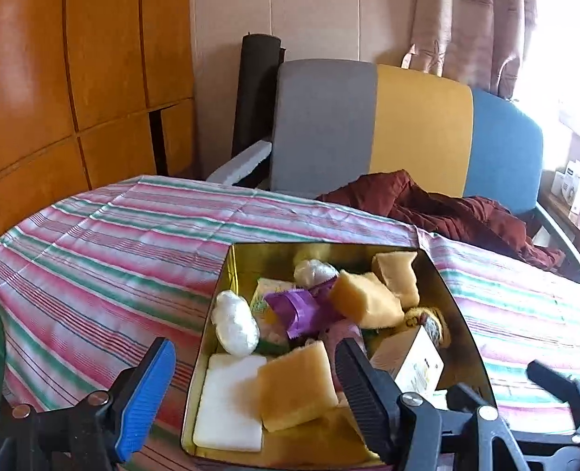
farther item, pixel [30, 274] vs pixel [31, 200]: Pixel [31, 200]
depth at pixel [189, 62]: 118.5 cm
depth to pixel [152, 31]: 87.0 cm
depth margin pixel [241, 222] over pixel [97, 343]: 25.1 cm
